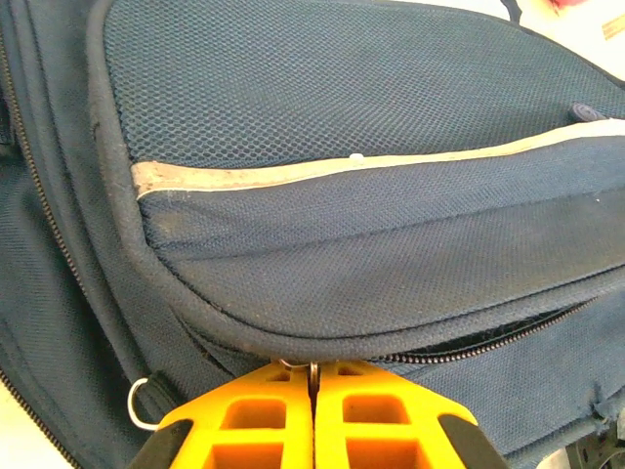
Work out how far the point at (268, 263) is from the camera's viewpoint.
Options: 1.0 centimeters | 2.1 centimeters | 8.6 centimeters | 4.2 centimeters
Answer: 8.6 centimeters
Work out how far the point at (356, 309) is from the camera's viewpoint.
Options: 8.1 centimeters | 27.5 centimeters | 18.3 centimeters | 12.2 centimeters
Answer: 8.1 centimeters
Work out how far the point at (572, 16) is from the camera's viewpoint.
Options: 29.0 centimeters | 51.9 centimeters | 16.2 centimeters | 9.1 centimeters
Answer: 51.9 centimeters
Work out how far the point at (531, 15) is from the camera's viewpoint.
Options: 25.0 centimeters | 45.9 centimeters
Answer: 45.9 centimeters
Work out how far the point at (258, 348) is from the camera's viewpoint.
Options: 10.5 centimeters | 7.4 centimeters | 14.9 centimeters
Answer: 7.4 centimeters
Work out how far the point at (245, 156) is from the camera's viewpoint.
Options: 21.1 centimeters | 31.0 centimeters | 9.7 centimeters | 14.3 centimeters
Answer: 9.7 centimeters
